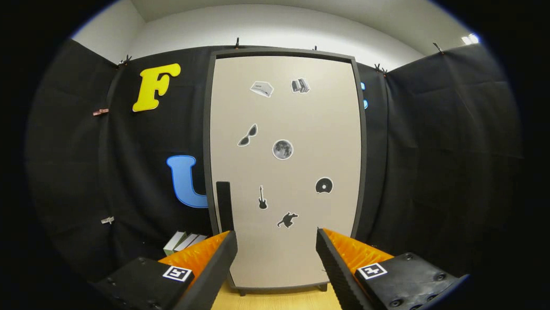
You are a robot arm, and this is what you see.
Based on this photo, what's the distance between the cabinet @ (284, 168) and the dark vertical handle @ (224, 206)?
About 0.175m
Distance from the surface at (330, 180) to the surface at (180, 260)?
About 0.358m
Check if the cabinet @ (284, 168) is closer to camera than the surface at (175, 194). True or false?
True
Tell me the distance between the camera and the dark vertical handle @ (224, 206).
About 0.378m
